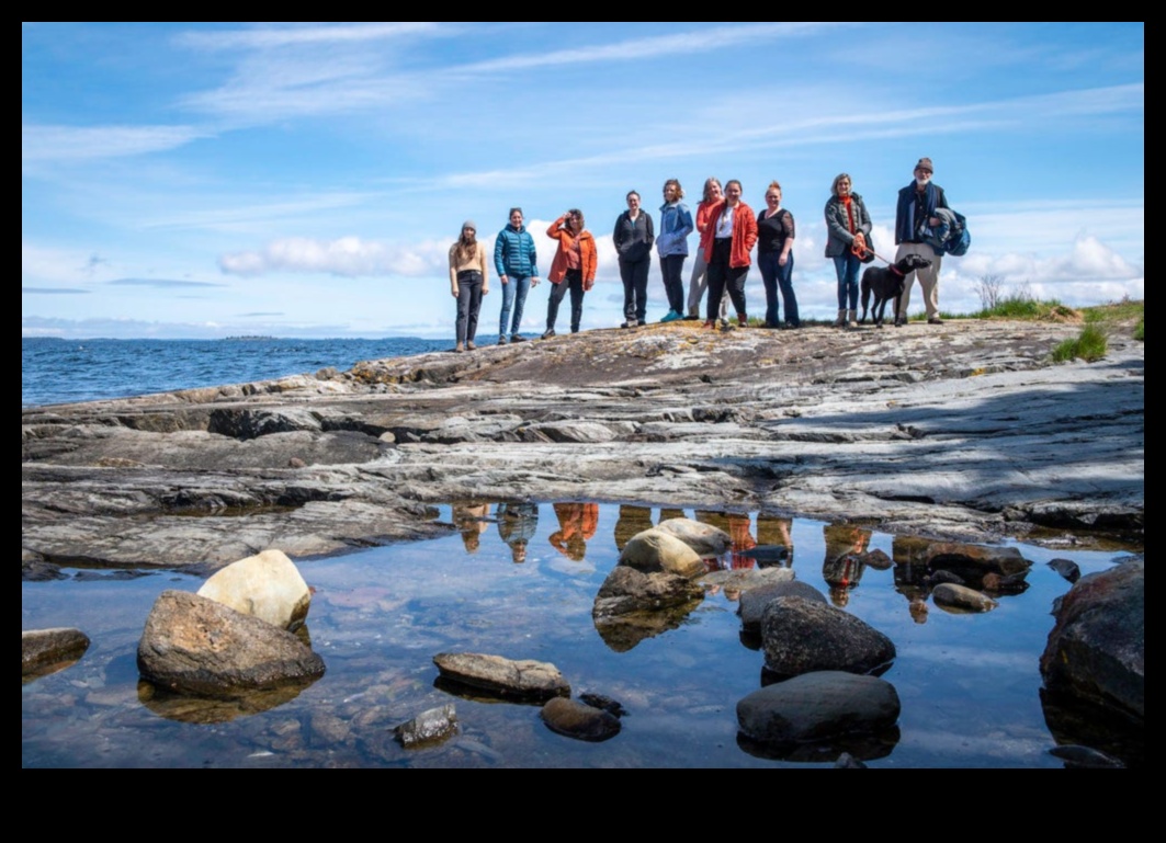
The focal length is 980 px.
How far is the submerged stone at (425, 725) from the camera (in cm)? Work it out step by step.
Edge pixels: (393, 737), (457, 718)
True size ≈ 20.7 cm
Size in the image = √((457 − 393)² + (737 − 718)²) = 67 px
Distance from the camera = focal length × true size / size in the image = 980 × 20.7 / 67 = 302.8 cm
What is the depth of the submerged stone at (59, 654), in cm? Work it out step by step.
Edge pixels: (21, 646), (89, 646)
True size ≈ 25.8 cm
Size in the image = 89 − 21 = 68 px
Distance from the camera = focal length × true size / size in the image = 980 × 25.8 / 68 = 371.8 cm
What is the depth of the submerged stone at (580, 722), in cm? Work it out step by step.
Edge pixels: (541, 709), (619, 732)
True size ≈ 25.6 cm
Size in the image = √((619 − 541)² + (732 − 709)²) = 81 px
Distance from the camera = focal length × true size / size in the image = 980 × 25.6 / 81 = 309.7 cm
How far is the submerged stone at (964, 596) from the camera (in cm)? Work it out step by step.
Edge pixels: (930, 594), (997, 604)
True size ≈ 30.3 cm
Size in the image = √((997 − 930)² + (604 − 594)²) = 68 px
Distance from the camera = focal length × true size / size in the image = 980 × 30.3 / 68 = 436.7 cm
